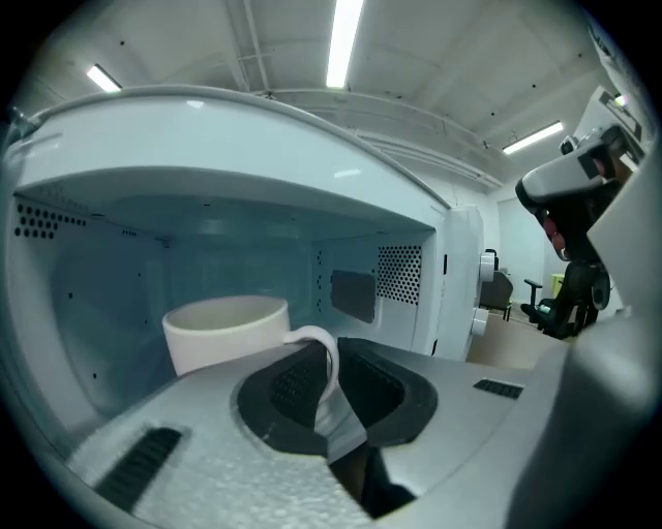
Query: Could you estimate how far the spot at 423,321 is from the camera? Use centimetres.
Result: 14.7
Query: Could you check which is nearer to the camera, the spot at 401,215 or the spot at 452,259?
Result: spot at 401,215
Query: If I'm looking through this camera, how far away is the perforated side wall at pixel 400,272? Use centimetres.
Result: 17.1
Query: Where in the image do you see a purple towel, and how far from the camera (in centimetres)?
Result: no purple towel visible
